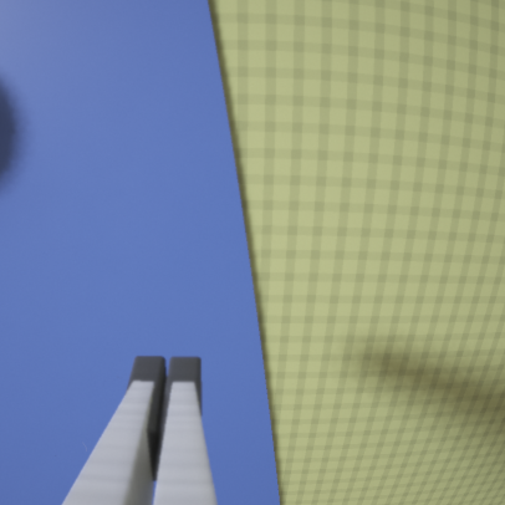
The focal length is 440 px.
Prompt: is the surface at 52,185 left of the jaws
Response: yes

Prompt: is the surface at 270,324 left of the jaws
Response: no

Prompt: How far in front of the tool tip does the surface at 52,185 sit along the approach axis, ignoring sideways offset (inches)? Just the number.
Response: 2.1

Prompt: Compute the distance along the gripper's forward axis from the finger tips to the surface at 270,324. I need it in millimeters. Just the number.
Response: 53

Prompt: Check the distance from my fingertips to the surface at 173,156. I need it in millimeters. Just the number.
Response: 70

